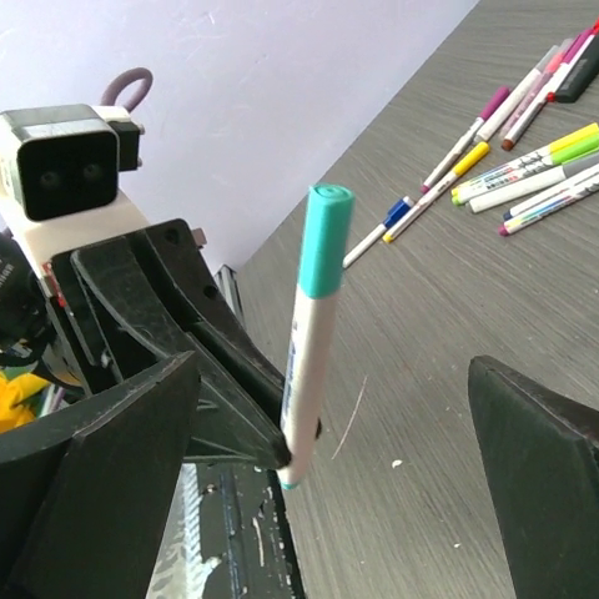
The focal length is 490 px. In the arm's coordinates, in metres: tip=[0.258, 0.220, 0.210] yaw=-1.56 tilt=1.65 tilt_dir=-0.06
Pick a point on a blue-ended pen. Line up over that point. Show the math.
Blue-ended pen: pixel (330, 202)
Going straight down, the gripper lands at: (584, 548)
Gap right in the picture ≈ 0.030 m, ignoring height (the point only appears left of the landing spot because of the viewpoint)
Gap up in the picture ≈ 0.015 m
Picture right, in the arm's axes = (cos(yaw), sin(yaw)) = (cos(-1.56), sin(-1.56)) = (0.011, -1.000)
Picture up, in the arm's axes = (-sin(yaw), cos(yaw)) = (1.000, 0.011)
Move = gap right × picture right + gap up × picture up = 0.030 × (0.011, -1.000) + 0.015 × (1.000, 0.011) = (0.015, -0.030) m
New position = tip + move = (0.258, 0.220) + (0.015, -0.030) = (0.273, 0.190) m
Length of the move = √(0.015² + (-0.030)²) = 0.034 m
Lined up to begin with (within 0.02 m)? 0.034 ≥ 0.02, so no
